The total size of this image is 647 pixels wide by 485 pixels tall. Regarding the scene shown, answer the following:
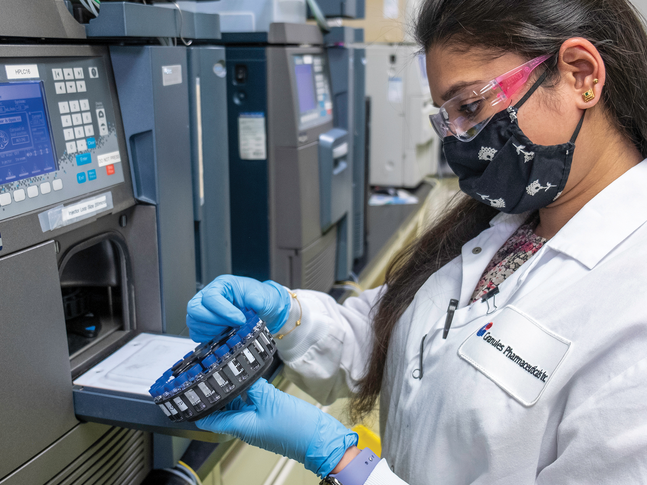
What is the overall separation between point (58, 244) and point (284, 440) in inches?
15.5

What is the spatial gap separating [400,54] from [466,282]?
2.03 meters

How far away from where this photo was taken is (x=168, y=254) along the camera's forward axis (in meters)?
1.02

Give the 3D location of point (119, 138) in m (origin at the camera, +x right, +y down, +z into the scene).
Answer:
(-0.29, -0.15, 0.94)

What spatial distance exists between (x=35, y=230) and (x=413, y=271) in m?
0.64

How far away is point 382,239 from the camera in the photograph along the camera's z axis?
2.39 m

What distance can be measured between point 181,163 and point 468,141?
1.47 feet

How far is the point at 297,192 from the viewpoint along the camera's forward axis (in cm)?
149

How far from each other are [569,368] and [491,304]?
156mm

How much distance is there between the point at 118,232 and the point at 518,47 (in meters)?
0.61

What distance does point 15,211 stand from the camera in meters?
0.73

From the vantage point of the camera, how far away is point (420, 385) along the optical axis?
94 centimetres

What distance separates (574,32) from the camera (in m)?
0.86

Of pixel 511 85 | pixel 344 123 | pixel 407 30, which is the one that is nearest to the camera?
pixel 511 85

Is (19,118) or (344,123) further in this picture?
(344,123)

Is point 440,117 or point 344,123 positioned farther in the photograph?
point 344,123

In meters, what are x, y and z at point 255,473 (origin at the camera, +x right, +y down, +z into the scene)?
(-0.15, 0.51, 1.45)

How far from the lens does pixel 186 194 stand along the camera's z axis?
3.52 ft

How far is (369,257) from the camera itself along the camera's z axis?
2.22 meters

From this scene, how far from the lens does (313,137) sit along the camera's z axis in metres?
1.56

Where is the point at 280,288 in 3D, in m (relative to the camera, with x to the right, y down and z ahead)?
(-0.07, 0.08, 1.12)

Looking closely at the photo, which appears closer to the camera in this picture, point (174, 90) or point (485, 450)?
point (485, 450)

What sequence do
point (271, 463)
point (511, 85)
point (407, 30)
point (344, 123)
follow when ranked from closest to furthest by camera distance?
point (511, 85)
point (407, 30)
point (271, 463)
point (344, 123)
